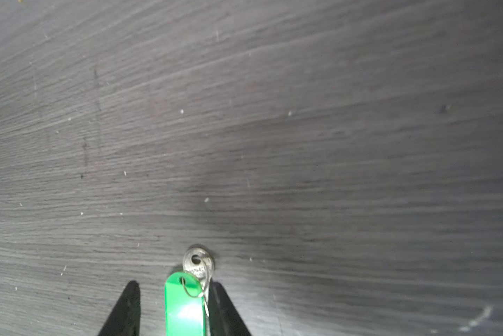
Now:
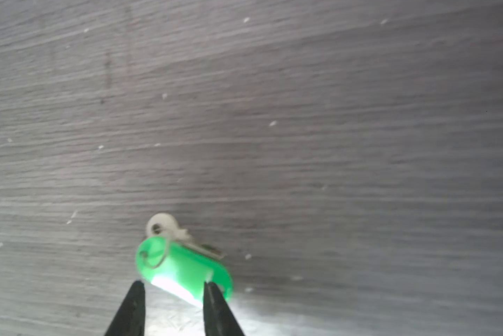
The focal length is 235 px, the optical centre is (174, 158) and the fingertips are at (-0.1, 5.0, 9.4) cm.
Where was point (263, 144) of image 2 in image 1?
[200, 218]
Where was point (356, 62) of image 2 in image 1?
[270, 149]
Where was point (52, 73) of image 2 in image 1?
[47, 152]
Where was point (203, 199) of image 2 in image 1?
[156, 262]
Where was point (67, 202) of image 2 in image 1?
[59, 257]
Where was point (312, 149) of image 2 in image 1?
[238, 224]
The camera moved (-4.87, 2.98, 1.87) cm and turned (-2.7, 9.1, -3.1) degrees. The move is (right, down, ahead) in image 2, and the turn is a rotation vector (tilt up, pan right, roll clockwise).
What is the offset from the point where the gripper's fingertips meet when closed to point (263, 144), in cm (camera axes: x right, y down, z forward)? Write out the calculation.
Same point in image 1: (200, 218)
Lens distortion: small
Corrected for the turn = (200, 218) rotated by (2.7, -9.1, 3.1) degrees = (160, 206)
Disparity in x = 160 - 263 = -103 px
Pixels from centre = 160 - 174 = -14 px
Depth = (focal length * move right - pixels from centre * move ahead) / disparity = (235 * (-4.87) - (-14) * 1.87) / (-103) = (-1144.45 - (-26.18)) / (-103) = -1118.27 / (-103) = 10.9 cm
Right of the camera = (x - centre x) * depth / focal length = (263 - 174) * 10.9 / 235 = 4.1 cm
Down from the camera = (y - centre y) * depth / focal length = (144 - 158) * 10.9 / 235 = -0.6 cm
Offset = (right, down, depth) - fingertips = (4.1, -0.6, 10.9) - (-0.1, 5.0, 9.4) = (4.2, -5.6, 1.5) cm
Would the fingertips close on that exact spot? no
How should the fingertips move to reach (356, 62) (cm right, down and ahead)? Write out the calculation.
Same point in image 1: (270, 149)
Lens distortion: small
Corrected for the turn = (270, 149) rotated by (2.7, -9.1, 3.1) degrees = (230, 143)
Disparity in x = 230 - 356 = -126 px
Pixels from centre = 230 - 174 = 56 px
Depth = (focal length * move right - pixels from centre * move ahead) / disparity = (235 * (-4.87) - 56 * 1.87) / (-126) = (-1144.45 - 104.72) / (-126) = -1249.17 / (-126) = 9.9 cm
Right of the camera ≈ 7.7 cm
Down from the camera ≈ -3.8 cm
Offset = (right, down, depth) - fingertips = (7.7, -3.8, 9.9) - (-0.1, 5.0, 9.4) = (7.8, -8.8, 0.5) cm
Would the fingertips close on that exact spot? no
